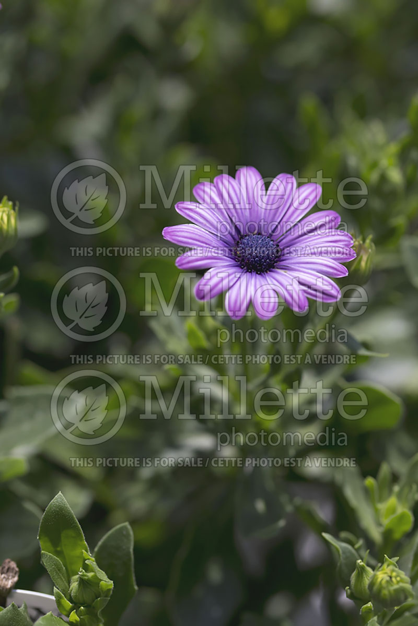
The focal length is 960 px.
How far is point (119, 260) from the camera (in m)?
0.418
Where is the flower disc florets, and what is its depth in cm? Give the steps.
Position in the image: (256, 252)
Edge pixels: (233, 250), (279, 256)
Apparent size = sqrt((279 - 233)^2 + (256 - 250)^2) = 46 px
True size ≈ 1.4 cm
Depth = focal length * true size / apparent size = 960 * 1.4 / 46 = 29.2 cm
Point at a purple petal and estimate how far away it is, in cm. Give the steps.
Position in the image: (320, 252)
Edge pixels: (283, 252), (355, 254)
Apparent size = sqrt((355 - 283)^2 + (254 - 252)^2) = 72 px
True size ≈ 2.1 cm
Depth = focal length * true size / apparent size = 960 * 2.1 / 72 = 28.0 cm
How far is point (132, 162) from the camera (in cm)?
42.4
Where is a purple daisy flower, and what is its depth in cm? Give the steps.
Position in the image: (262, 244)
Edge pixels: (164, 229), (346, 268)
Apparent size = sqrt((346 - 164)^2 + (268 - 229)^2) = 186 px
True size ≈ 5.6 cm
Depth = focal length * true size / apparent size = 960 * 5.6 / 186 = 28.9 cm
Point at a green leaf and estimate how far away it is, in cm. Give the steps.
Position in the image: (62, 535)
Edge pixels: (52, 500), (74, 575)
Apparent size = sqrt((74 - 52)^2 + (575 - 500)^2) = 78 px
True size ≈ 2.2 cm
Depth = focal length * true size / apparent size = 960 * 2.2 / 78 = 27.1 cm
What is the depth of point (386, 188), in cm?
34.8
